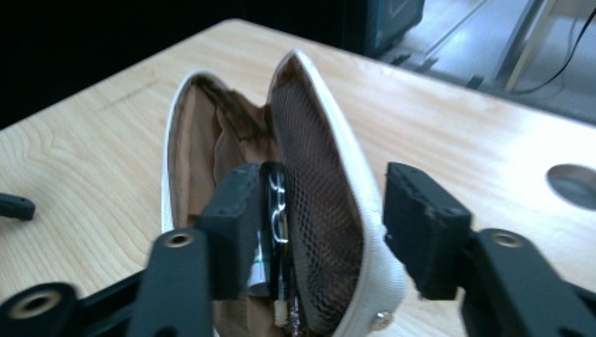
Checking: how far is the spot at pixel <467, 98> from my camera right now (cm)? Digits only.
33.6
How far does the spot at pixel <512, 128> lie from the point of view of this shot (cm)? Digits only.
29.9
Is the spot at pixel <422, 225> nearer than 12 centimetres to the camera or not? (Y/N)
Y.
